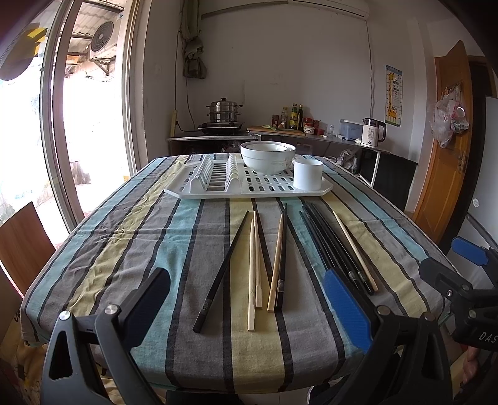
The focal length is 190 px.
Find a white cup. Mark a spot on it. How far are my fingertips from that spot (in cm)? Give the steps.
Where the fingertips would meet: pixel (245, 264), depth ≈ 13.1 cm
White cup: pixel (308, 170), depth ≈ 39.0 cm
Forward = object depth - fingertip depth = 39.0 - 13.1 = 25.9 cm
Right of the fingertips ≈ 13.5 cm
Down from the fingertips ≈ -12.8 cm
Distance = sqrt(forward^2 + right^2 + down^2) = sqrt(25.9^2 + 13.5^2 + (-12.8)^2) = 31.9 cm
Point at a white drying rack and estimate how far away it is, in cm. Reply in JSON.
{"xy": [213, 179], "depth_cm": 47.9}
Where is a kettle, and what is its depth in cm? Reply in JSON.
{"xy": [372, 125], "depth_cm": 114.4}
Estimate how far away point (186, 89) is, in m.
1.47
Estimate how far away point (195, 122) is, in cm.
173.6
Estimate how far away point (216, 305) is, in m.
0.18
